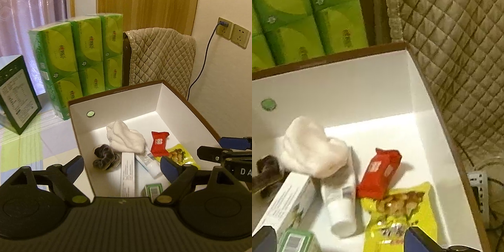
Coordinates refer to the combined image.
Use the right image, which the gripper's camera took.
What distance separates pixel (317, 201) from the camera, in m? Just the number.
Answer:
0.378
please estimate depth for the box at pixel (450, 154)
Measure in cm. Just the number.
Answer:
26.9
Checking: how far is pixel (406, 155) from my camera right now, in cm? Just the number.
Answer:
42.0
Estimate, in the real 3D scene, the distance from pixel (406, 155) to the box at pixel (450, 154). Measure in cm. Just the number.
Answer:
15.3
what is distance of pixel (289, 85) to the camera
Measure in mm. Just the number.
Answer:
420
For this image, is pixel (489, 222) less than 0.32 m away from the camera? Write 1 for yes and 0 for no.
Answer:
0
